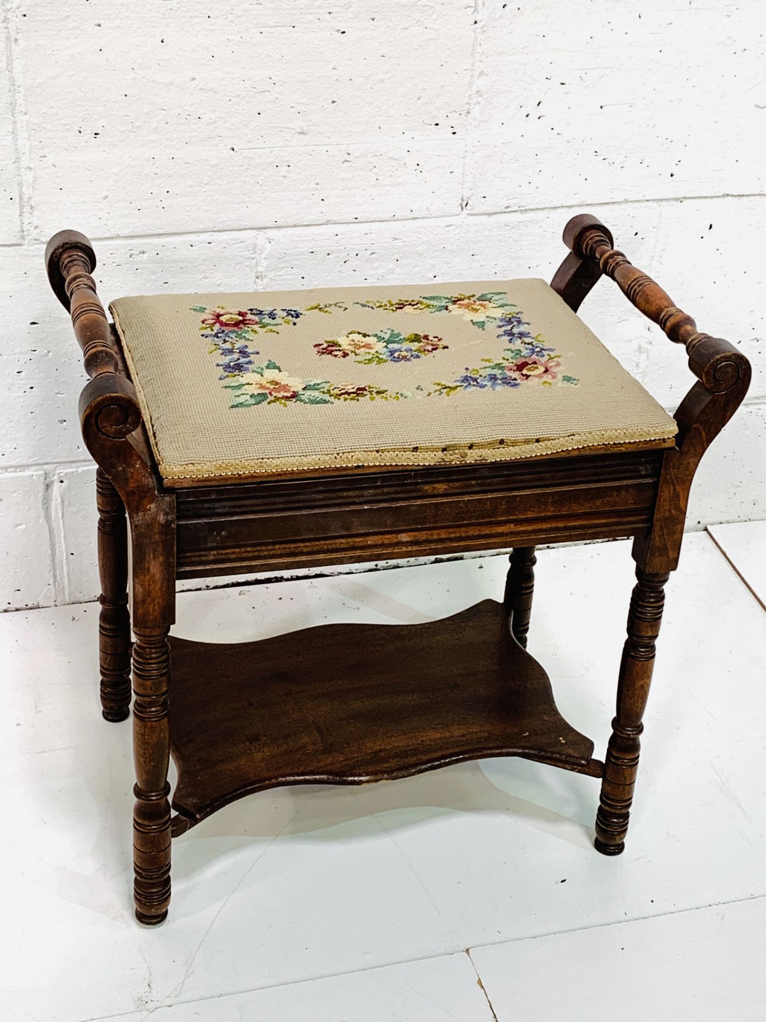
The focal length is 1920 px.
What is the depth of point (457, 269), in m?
2.172
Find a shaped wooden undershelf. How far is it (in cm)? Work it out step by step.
Location: (357, 707)
Opposite edges: (171, 726), (550, 689)
Span in pixels = sqrt((550 - 171)**2 + (726 - 689)**2) = 381 px
True span ~ 37.9 cm
Depth = focal length * true span / span in pixels = 1920 * 37.9 / 381 = 191.0 cm
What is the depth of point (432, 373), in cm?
171.0
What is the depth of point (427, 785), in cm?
198.0
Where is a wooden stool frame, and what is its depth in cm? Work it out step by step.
Location: (368, 526)
Opposite edges: (102, 664), (684, 501)
Span in pixels = sqrt((684 - 102)**2 + (664 - 501)**2) = 604 px
True span ~ 55.3 cm
Depth = focal length * true span / span in pixels = 1920 * 55.3 / 604 = 175.8 cm
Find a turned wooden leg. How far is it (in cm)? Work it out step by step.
Location: (151, 775)
Opposite edges: (151, 629), (151, 924)
Span in pixels = 924 - 629 = 295 px
True span ~ 26.2 cm
Depth = focal length * true span / span in pixels = 1920 * 26.2 / 295 = 170.5 cm
